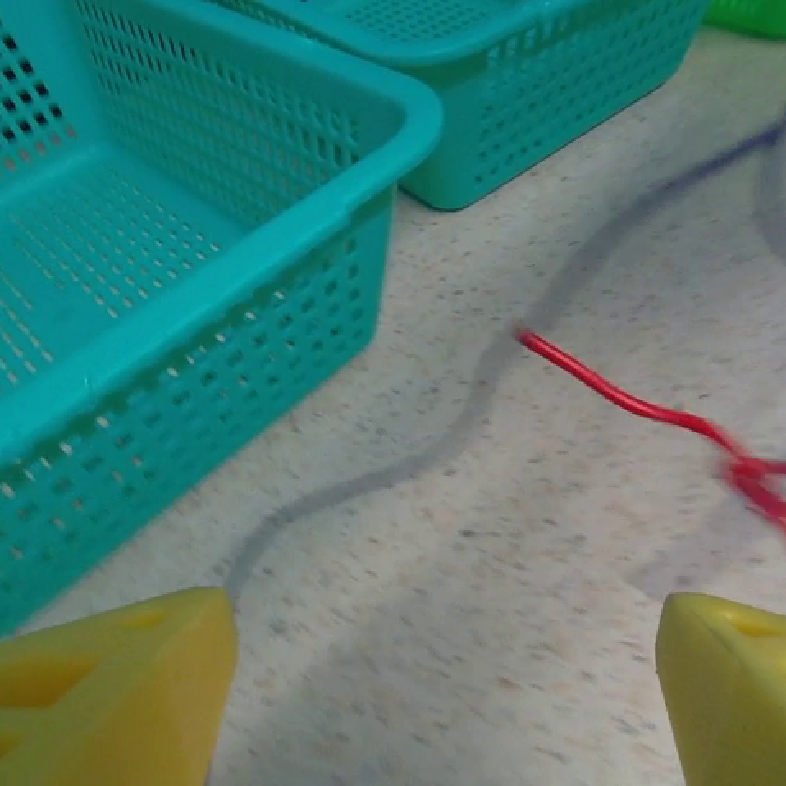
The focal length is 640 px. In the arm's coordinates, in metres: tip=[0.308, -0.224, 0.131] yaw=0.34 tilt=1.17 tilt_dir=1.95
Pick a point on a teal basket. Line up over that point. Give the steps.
Teal basket: pixel (153, 186)
Where the gripper would land: (485, 769)
Offset right in the image ~ -0.188 m
Offset up in the image ~ 0.305 m
Image right, in the arm's axes = (cos(yaw), sin(yaw)) = (cos(0.34), sin(0.34)) = (0.943, 0.333)
Image up, in the arm's axes = (-sin(yaw), cos(yaw)) = (-0.333, 0.943)
Move = offset right * image right + offset up * image up = -0.188 * (0.943, 0.333) + 0.305 * (-0.333, 0.943) = (-0.279, 0.225) m
Target = tip + move = (0.308, -0.224) + (-0.279, 0.225) = (0.029, 0.001) m
Length of the move = sqrt((-0.279)**2 + 0.225**2) = 0.358 m
Lined up before moving (within 0.02 m)? 0.358 >= 0.02, so no
